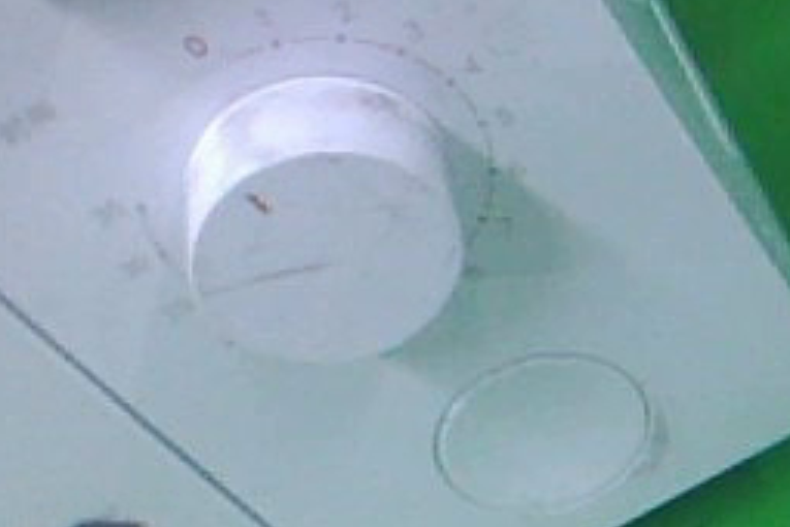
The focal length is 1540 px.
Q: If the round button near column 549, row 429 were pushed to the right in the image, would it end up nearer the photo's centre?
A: no
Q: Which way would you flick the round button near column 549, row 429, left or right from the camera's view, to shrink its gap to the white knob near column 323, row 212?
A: left
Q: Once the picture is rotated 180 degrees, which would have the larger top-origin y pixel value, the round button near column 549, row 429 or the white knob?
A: the white knob
